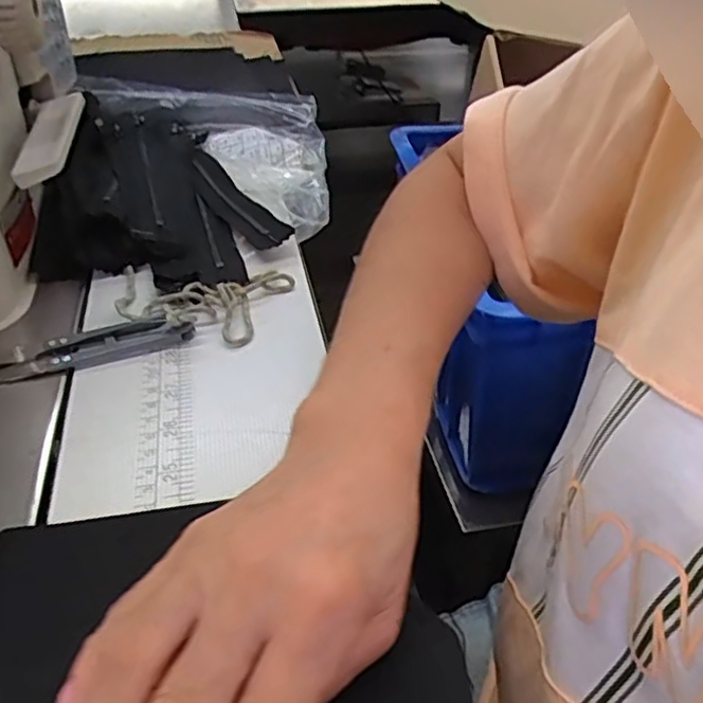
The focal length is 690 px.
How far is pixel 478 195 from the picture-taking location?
32.7cm

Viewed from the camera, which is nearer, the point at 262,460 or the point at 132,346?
the point at 262,460

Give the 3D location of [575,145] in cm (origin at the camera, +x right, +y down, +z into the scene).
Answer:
(9.5, -8.7, 28.6)

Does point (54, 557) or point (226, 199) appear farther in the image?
point (226, 199)

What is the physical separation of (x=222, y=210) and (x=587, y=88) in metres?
0.251

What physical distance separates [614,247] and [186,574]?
20.8 cm

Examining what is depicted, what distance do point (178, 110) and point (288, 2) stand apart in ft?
1.441

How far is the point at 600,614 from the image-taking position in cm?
21.9

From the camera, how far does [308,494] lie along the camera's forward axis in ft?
0.700

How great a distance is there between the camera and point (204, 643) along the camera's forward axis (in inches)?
7.12

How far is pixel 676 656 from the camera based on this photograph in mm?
189

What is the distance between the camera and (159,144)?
507mm

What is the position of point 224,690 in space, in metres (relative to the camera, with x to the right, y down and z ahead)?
(-0.032, 0.085, 0.175)

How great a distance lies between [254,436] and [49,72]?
279mm

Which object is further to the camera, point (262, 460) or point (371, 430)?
point (262, 460)

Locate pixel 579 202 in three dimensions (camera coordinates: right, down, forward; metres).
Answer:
(0.097, -0.063, 0.286)

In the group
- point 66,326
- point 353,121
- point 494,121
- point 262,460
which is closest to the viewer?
point 262,460

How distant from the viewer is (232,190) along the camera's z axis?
0.471m

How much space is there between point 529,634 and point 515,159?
20.8 cm

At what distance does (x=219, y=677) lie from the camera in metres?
0.176

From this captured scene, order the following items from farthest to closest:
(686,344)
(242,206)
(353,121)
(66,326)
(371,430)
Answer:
(353,121), (242,206), (66,326), (371,430), (686,344)

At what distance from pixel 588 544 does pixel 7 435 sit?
25.9 centimetres

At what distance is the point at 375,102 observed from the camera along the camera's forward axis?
254.3cm
